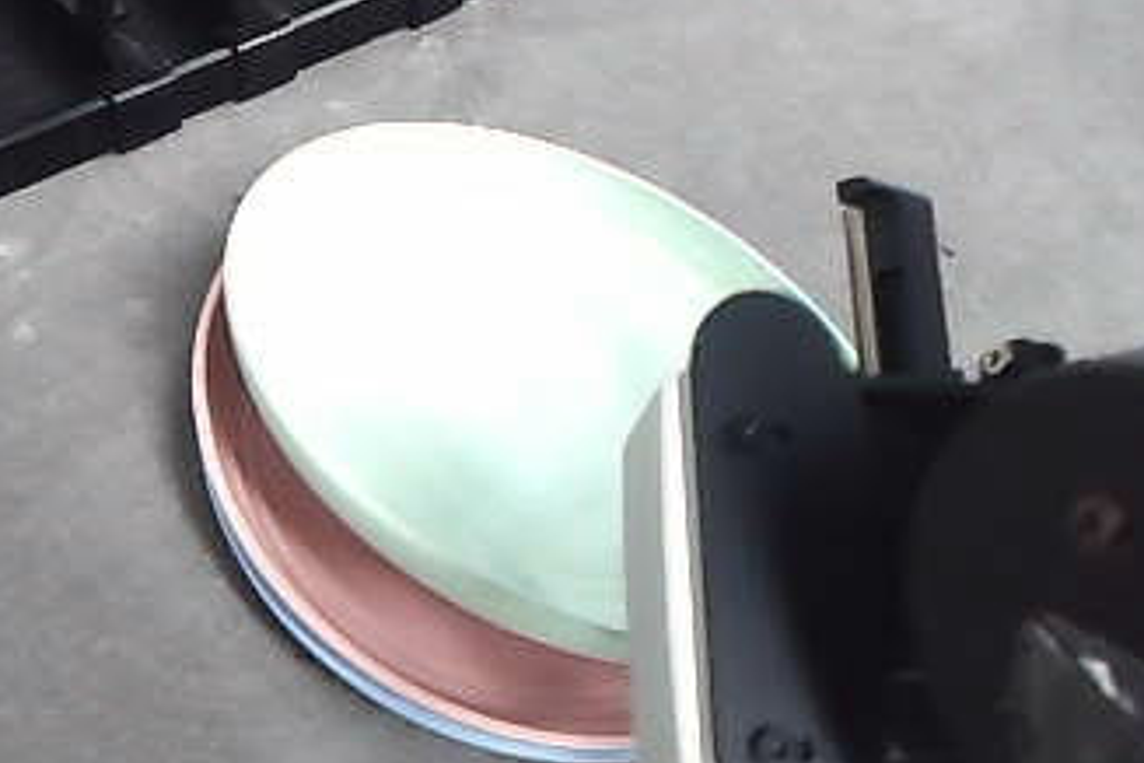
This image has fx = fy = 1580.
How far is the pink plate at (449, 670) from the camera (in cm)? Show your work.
Actual size: about 13.9 cm
Edges: (194, 399), (575, 761)
Size in pixels = sqrt((575 - 194)^2 + (761 - 399)^2) = 526 px
Distance from the camera = focal length * actual size / size in pixels = 1580 * 13.9 / 526 = 41.8 cm
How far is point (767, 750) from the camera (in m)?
0.22
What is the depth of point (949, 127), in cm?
60.7
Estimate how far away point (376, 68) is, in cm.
56.5
